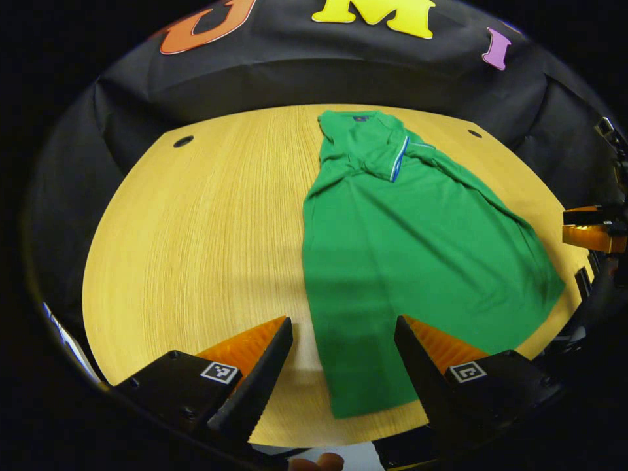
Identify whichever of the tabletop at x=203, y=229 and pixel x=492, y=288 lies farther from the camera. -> It would be the tabletop at x=203, y=229.
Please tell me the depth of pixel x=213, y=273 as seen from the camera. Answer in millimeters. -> The camera is 188 mm from pixel x=213, y=273.
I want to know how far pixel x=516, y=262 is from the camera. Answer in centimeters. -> 17.3 cm or so.
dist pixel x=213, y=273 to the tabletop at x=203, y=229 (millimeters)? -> Around 67 mm.
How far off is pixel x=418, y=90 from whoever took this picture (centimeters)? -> Depth: 42.7 cm.
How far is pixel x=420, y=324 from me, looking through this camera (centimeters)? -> Close to 11.6 cm.
